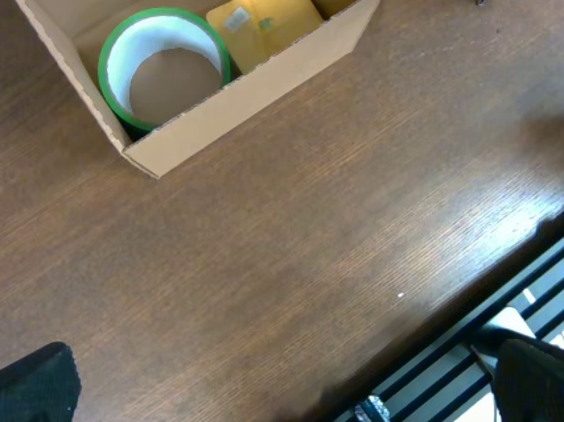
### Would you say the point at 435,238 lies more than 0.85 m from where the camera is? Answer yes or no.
no

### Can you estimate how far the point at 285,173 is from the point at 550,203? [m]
about 0.230 m

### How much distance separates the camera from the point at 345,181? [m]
about 0.352 m

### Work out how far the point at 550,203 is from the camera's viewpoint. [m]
about 0.363 m

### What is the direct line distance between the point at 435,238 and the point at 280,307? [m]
about 0.140 m

